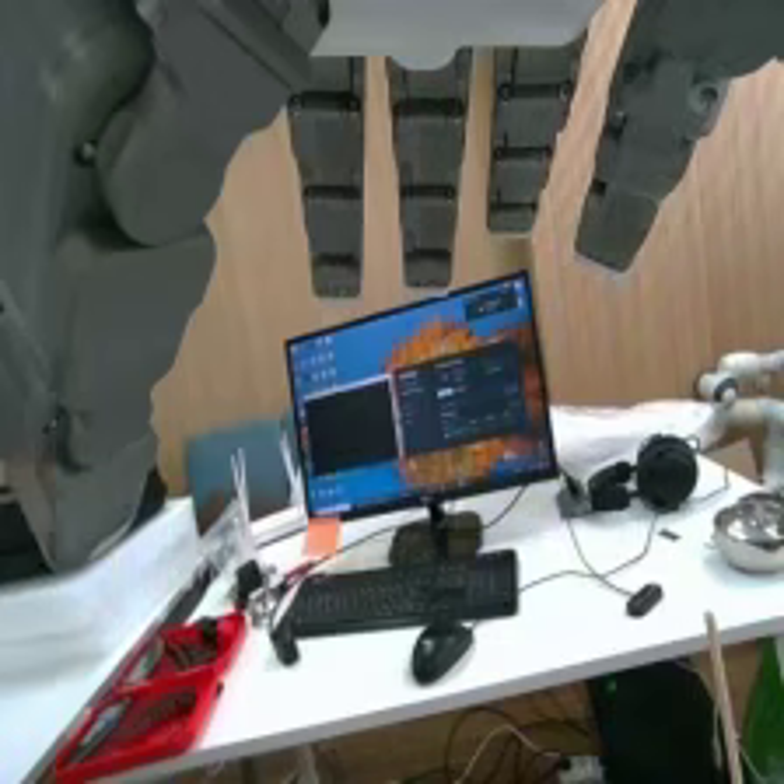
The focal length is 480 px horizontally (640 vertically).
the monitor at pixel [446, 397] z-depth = 1.019 m
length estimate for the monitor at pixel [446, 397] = 0.545 m
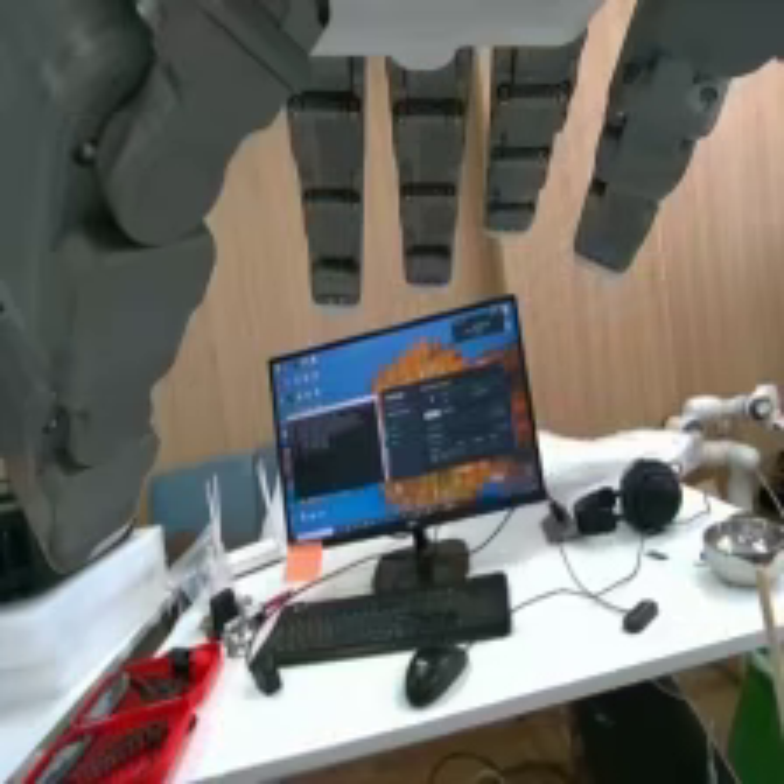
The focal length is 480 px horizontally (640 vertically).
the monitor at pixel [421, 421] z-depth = 1.012 m
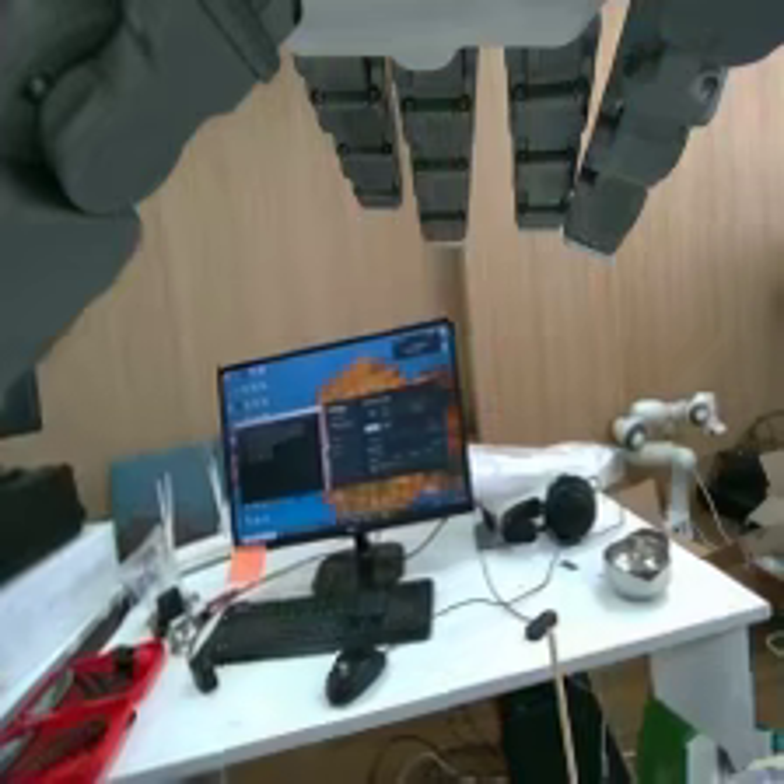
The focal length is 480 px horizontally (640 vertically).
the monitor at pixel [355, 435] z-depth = 1.077 m
